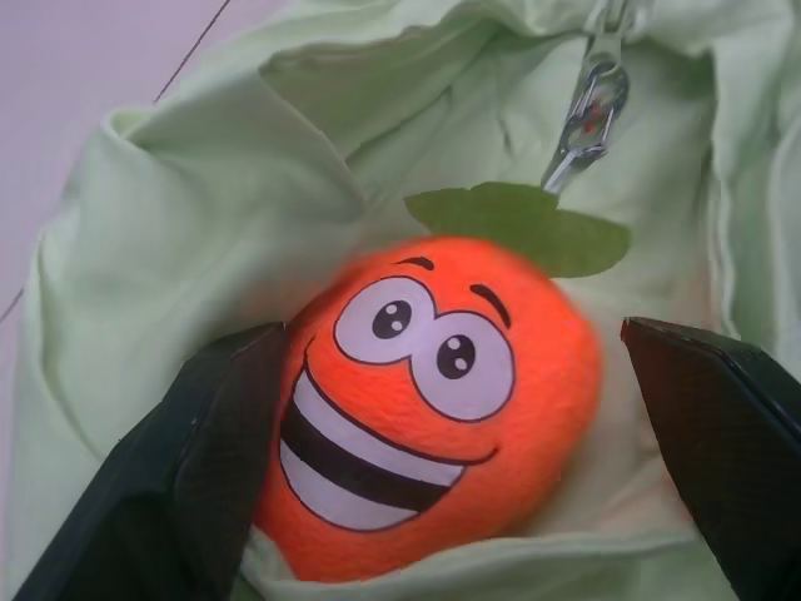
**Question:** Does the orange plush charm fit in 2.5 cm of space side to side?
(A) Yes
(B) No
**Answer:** (B) No

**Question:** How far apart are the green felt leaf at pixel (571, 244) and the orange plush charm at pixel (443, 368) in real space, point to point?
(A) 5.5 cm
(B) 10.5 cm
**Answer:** (A) 5.5 cm

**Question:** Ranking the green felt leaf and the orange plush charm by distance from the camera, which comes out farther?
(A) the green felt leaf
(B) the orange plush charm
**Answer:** (A) the green felt leaf

